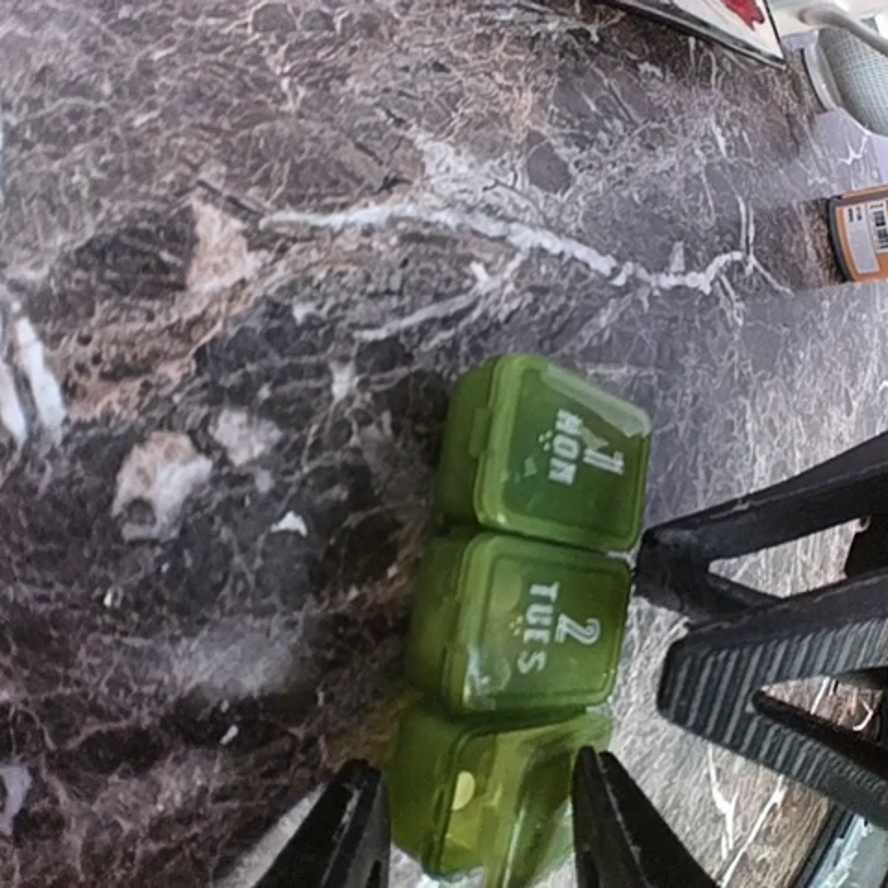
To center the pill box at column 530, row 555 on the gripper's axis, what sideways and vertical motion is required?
right by 0.7 centimetres, up by 3.2 centimetres
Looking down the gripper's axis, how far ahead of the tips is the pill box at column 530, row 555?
2.0 centimetres
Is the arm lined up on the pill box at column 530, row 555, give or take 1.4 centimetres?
nope
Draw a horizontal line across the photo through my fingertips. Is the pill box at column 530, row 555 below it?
nope
